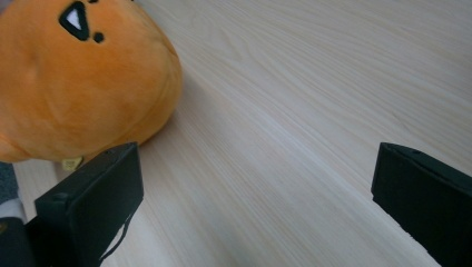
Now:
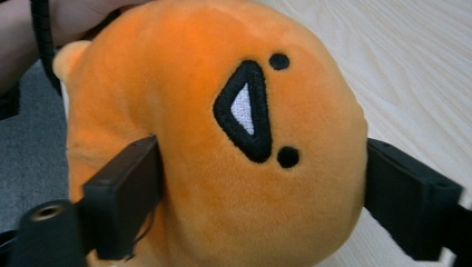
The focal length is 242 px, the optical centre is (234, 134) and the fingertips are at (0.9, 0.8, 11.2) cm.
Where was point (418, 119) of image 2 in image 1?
[252, 67]
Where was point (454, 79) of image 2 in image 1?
[276, 43]
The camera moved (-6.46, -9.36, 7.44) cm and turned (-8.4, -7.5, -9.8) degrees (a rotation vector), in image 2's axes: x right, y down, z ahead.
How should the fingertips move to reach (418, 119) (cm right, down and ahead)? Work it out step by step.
Match in image 1: (252, 67)
Lens distortion: small
With the camera's turn undone = (252, 67) rotated by (8.4, 7.5, 9.8) degrees = (301, 32)
Disparity in x = 301 − 418 = -117 px
Pixels from centre = 301 − 234 = 67 px
Depth = (focal length × move right − pixels from centre × move ahead) / disparity = (242 × (-6.46) − 67 × 7.44) / (-117) = (-1563.32 − 498.48) / (-117) = -2061.8 / (-117) = 17.6 cm
Right of the camera = (x − centre x) × depth / focal length = (418 − 234) × 17.6 / 242 = 13.4 cm
Down from the camera = (y − centre y) × depth / focal length = (119 − 134) × 17.6 / 242 = -1.1 cm
Offset = (right, down, depth) − fingertips = (13.4, -1.1, 17.6) − (0.9, 0.8, 11.2) = (12.5, -1.9, 6.4) cm
Between the fingers? no
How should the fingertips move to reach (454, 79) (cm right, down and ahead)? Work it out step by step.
Match in image 1: (276, 43)
Lens distortion: small
With the camera's turn undone = (276, 43) rotated by (8.4, 7.5, 9.8) degrees = (334, 8)
Disparity in x = 334 − 454 = -120 px
Pixels from centre = 334 − 234 = 100 px
Depth = (focal length × move right − pixels from centre × move ahead) / disparity = (242 × (-6.46) − 100 × 7.44) / (-120) = (-1563.32 − 744) / (-120) = -2307.32 / (-120) = 19.2 cm
Right of the camera = (x − centre x) × depth / focal length = (454 − 234) × 19.2 / 242 = 17.5 cm
Down from the camera = (y − centre y) × depth / focal length = (79 − 134) × 19.2 / 242 = -4.4 cm
Offset = (right, down, depth) − fingertips = (17.5, -4.4, 19.2) − (0.9, 0.8, 11.2) = (16.6, -5.2, 8.0) cm
Between the fingers? no
